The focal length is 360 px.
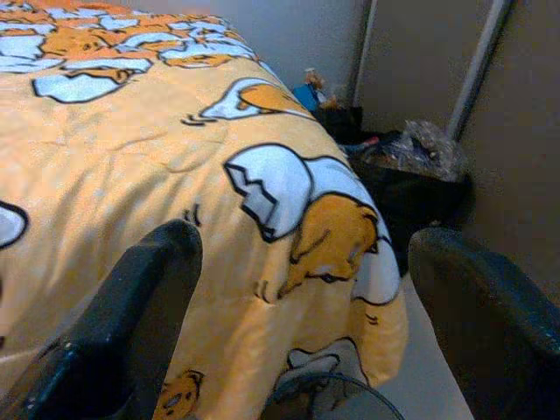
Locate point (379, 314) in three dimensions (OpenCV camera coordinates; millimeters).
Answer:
(139, 148, 498)

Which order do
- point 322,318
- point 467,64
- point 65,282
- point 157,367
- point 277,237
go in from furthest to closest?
point 467,64 > point 322,318 > point 277,237 > point 65,282 > point 157,367

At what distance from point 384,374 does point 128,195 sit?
1.480 feet

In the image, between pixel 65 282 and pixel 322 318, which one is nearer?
pixel 65 282

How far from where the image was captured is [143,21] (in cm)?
101.4

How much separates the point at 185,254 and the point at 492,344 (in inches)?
2.70

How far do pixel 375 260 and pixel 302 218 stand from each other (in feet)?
0.406

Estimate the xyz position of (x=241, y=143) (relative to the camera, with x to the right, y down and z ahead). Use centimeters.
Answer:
(-4.3, -7.3, 40.4)

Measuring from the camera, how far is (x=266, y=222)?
382mm

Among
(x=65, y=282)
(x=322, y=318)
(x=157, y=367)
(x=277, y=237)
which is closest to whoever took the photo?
(x=157, y=367)

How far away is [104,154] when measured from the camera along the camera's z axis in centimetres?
37.0

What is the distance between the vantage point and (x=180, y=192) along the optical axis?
36.1 cm

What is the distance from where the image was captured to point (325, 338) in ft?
1.706

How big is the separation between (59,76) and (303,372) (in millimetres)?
567

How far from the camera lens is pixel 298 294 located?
17.08 inches

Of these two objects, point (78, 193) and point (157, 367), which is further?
point (78, 193)

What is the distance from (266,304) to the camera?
0.409 meters

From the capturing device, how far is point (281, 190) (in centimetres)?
38.2

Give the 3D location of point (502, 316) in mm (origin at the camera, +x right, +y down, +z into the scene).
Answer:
(41, 20, 66)

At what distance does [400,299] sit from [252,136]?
302 mm

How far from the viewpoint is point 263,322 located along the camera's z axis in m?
0.415

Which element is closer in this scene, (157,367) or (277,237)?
(157,367)

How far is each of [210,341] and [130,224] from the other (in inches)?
6.84
